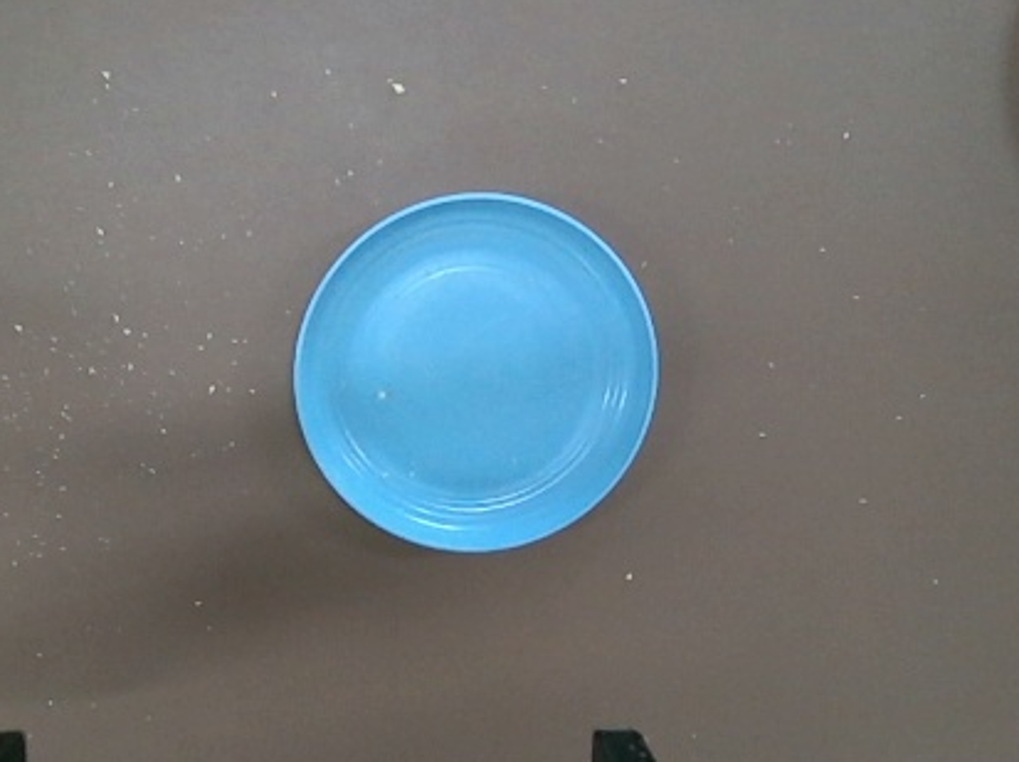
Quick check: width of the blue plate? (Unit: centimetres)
Roughly 19.7 centimeters

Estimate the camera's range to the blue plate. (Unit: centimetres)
Roughly 53.4 centimeters

